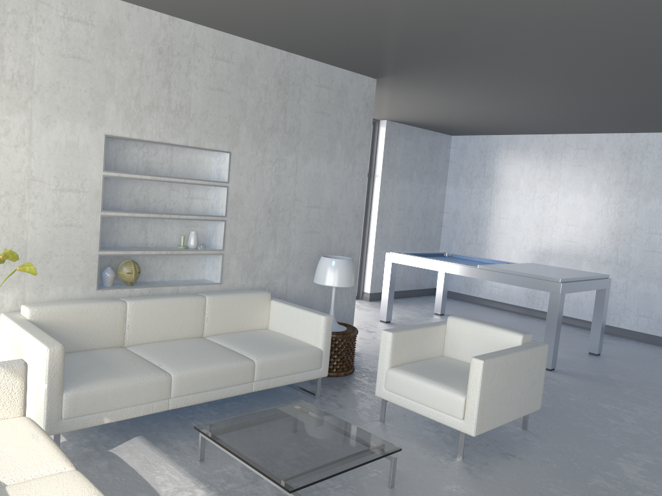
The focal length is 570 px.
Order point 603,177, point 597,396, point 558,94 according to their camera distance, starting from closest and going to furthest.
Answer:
point 597,396 < point 558,94 < point 603,177

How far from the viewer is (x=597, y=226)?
727cm

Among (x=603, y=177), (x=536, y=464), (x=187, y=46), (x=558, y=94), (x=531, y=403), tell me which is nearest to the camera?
(x=536, y=464)

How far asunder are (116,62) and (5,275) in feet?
4.74

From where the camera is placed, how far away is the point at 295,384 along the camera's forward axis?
426 cm

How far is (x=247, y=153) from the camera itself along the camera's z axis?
4.32 metres

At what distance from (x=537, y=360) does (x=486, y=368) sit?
0.62 meters

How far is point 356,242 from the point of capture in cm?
527

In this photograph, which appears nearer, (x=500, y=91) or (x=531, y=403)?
(x=531, y=403)

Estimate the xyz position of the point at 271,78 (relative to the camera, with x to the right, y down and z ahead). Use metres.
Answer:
(-0.46, -1.30, 4.38)

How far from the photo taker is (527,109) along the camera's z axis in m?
6.02

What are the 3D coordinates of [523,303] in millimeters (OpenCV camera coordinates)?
(2688, 779, 7985)

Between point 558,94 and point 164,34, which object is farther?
point 558,94

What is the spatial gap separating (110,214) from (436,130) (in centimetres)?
573

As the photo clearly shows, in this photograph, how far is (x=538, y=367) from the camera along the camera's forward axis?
143 inches

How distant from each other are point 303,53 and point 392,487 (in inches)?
126

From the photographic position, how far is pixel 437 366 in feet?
12.1

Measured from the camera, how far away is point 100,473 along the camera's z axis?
2751 mm

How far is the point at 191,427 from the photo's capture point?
3349 millimetres

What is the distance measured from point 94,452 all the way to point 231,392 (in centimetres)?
83

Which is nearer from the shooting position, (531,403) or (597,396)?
(531,403)

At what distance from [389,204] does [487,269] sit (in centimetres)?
256

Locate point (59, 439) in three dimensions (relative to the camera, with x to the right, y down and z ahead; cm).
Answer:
(-133, 94, 280)
